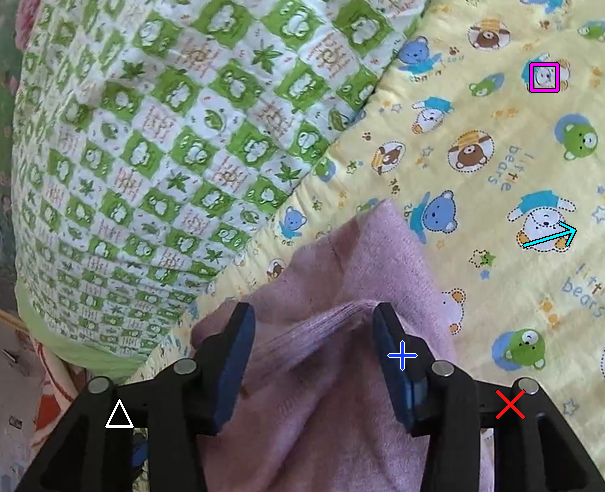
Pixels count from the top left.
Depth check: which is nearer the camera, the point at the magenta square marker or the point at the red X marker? the point at the red X marker
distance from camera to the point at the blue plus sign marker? 3.4 in
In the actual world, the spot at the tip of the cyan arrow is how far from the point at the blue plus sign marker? 4.6 in
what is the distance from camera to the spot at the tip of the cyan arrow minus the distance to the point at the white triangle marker 1.7 in
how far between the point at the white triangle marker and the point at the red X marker 4.3 in
